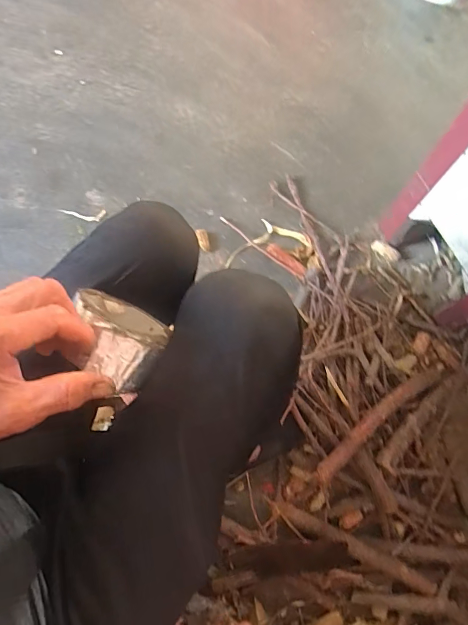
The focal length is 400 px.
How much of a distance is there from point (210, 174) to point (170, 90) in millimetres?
288

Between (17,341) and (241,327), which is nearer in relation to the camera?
(17,341)

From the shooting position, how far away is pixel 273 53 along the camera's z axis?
47.08 inches

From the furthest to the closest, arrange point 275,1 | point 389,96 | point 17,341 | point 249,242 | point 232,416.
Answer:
point 275,1, point 389,96, point 249,242, point 232,416, point 17,341

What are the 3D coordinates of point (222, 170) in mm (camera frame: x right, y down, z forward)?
(-31, -370, 1044)

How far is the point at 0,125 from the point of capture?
1.08 meters

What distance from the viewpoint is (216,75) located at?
3.656 ft

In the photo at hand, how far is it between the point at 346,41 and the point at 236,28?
33.7 centimetres

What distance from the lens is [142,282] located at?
43.3 cm

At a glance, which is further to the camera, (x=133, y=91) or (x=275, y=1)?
(x=275, y=1)

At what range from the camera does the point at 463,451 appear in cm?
84.3

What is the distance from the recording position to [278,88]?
1134 millimetres

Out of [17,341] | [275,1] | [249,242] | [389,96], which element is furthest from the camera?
[275,1]

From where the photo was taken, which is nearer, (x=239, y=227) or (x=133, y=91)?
(x=239, y=227)

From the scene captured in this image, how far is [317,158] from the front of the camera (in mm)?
1055

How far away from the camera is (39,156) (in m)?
1.04

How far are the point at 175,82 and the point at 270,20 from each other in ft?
1.31

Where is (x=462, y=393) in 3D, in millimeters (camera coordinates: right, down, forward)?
(500, 176, 872)

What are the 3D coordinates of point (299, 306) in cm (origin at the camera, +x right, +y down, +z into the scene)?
(14.9, -1.3, 91.2)

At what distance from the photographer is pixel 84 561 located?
0.33 meters

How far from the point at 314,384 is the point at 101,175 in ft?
2.42

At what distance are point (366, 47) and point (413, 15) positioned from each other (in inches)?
8.19

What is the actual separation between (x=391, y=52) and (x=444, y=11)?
24.6 centimetres
